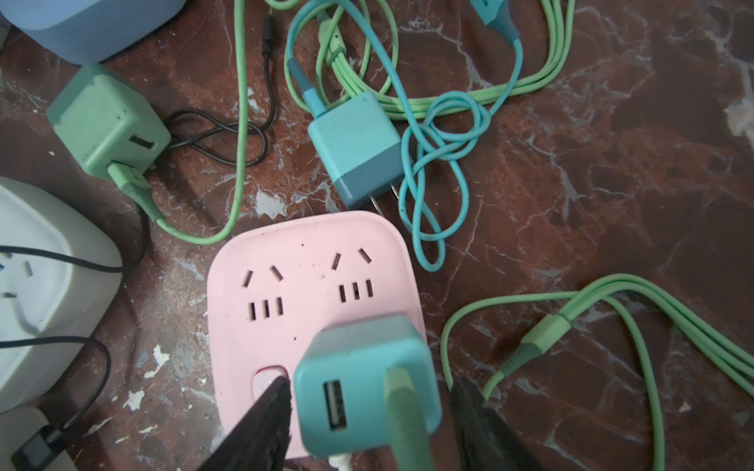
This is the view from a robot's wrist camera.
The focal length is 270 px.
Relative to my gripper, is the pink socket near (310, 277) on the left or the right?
left

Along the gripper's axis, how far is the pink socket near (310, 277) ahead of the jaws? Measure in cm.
4.2cm

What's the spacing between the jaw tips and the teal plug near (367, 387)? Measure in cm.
2.2cm

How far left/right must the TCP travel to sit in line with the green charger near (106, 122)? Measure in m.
0.129m to the left

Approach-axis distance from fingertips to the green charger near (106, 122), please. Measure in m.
0.084m

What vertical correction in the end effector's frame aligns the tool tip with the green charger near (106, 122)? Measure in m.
0.076m up

